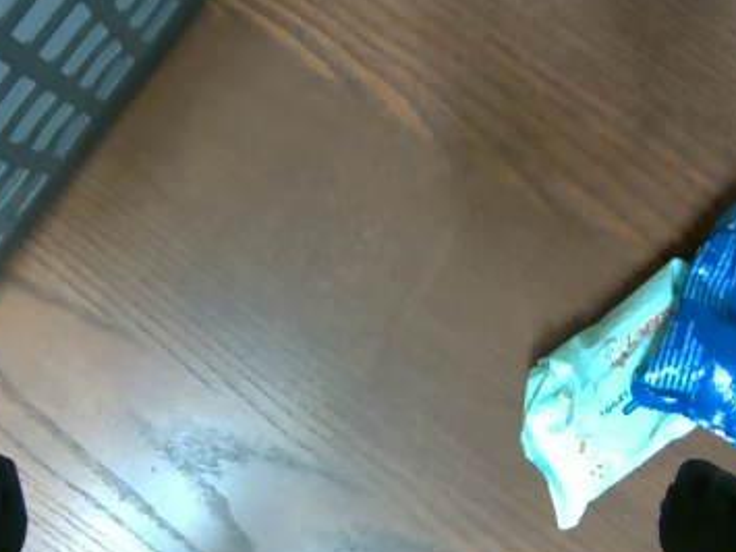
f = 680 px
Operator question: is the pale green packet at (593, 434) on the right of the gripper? Yes.
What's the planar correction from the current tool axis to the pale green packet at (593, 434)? Right by 125 mm, then down by 148 mm.
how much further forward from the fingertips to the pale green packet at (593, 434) 185 mm.
